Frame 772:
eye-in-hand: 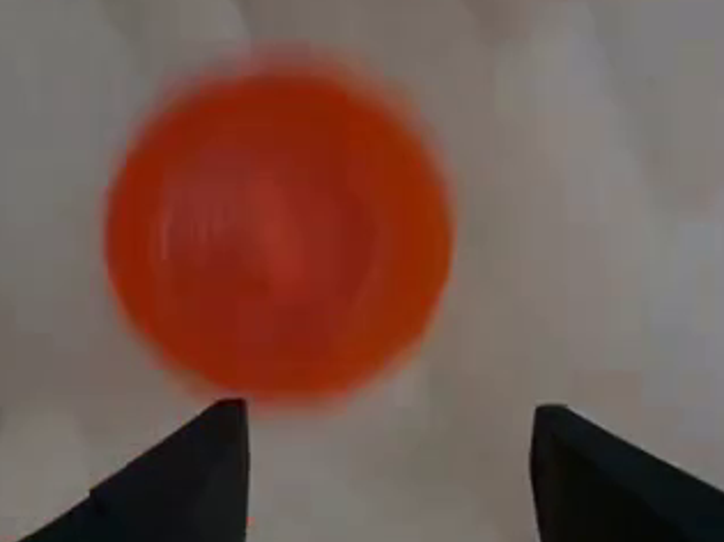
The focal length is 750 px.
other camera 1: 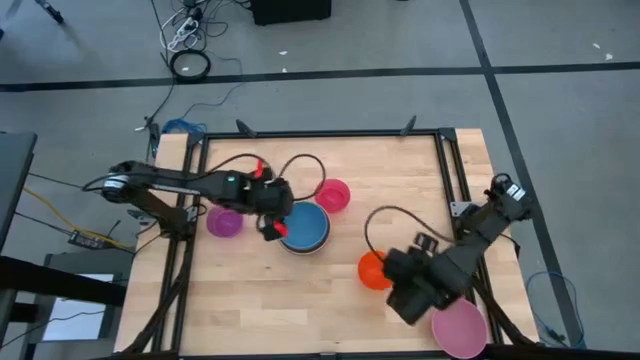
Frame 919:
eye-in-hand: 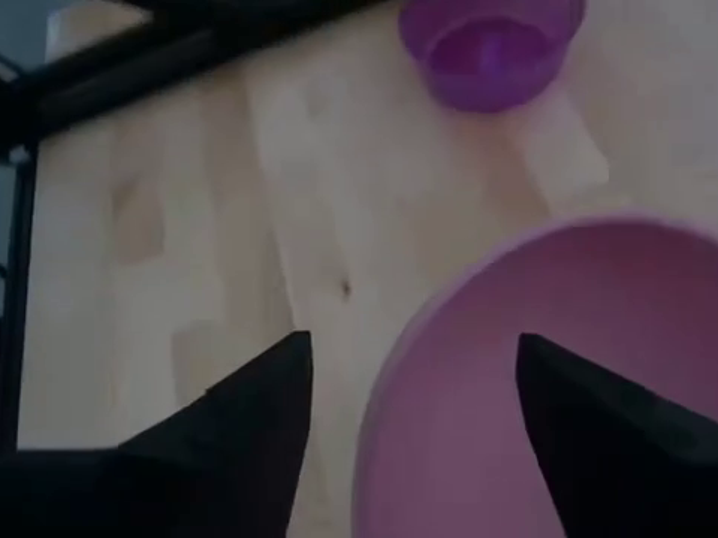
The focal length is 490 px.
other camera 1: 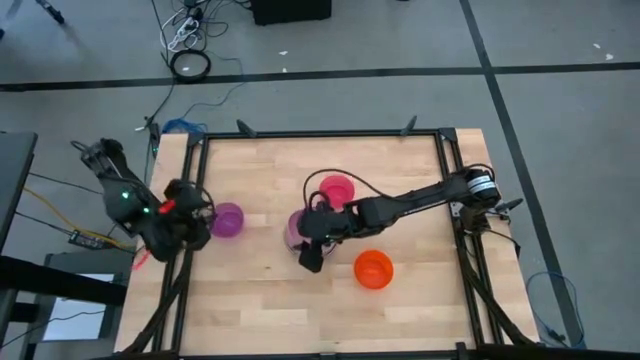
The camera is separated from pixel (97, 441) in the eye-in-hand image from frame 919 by twelve inches.
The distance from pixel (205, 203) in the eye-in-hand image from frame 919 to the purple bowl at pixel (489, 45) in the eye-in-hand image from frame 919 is ten inches.
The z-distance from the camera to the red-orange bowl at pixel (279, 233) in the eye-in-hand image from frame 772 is twelve inches.
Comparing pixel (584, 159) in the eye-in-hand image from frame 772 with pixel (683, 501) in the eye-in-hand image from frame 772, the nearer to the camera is pixel (683, 501) in the eye-in-hand image from frame 772.
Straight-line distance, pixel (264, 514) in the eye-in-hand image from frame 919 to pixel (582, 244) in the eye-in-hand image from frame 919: six inches.
